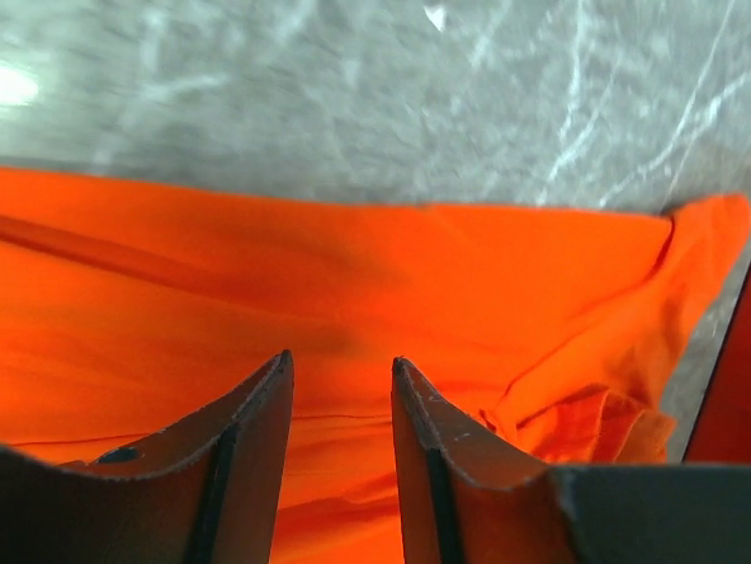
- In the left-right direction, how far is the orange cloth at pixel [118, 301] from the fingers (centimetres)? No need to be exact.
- Left: 7 centimeters
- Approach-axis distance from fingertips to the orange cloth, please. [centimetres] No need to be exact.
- ~2 centimeters
